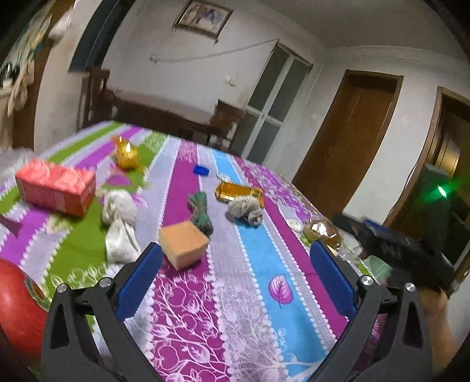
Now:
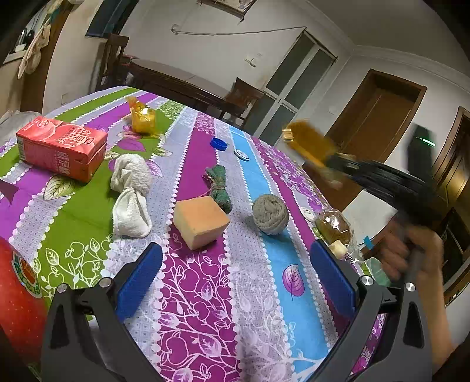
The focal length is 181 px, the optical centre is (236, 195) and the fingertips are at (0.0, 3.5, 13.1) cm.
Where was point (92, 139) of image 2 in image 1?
[82, 180]
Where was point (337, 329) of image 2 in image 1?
[334, 331]
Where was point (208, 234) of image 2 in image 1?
[190, 255]
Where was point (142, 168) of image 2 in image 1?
[128, 202]
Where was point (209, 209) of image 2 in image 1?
[190, 232]
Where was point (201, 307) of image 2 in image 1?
[188, 319]
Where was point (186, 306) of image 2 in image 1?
[175, 319]
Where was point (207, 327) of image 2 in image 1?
[195, 336]
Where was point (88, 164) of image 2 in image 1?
[81, 202]
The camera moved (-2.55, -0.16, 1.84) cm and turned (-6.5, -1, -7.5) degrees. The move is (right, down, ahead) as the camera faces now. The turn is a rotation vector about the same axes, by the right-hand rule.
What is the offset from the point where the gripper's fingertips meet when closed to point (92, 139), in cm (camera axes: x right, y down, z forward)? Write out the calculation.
Same point in image 1: (82, 180)
Lens distortion: too large to triangulate
Estimated depth ≈ 14.4 cm
Right of the camera ≈ -15.8 cm
Down from the camera ≈ -6.1 cm
Offset = (right, down, depth) - fingertips = (-15.8, -6.1, 14.4) - (0.0, 3.5, 13.1) = (-15.8, -9.6, 1.3) cm
Between the fingers? no
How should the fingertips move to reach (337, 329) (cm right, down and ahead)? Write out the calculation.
Same point in image 1: (334, 331)
Lens distortion: too large to triangulate
Estimated depth ≈ 16.2 cm
Right of the camera ≈ 13.6 cm
Down from the camera ≈ 18.0 cm
Offset = (right, down, depth) - fingertips = (13.6, 18.0, 16.2) - (0.0, 3.5, 13.1) = (13.6, 14.5, 3.1) cm
Between the fingers? no
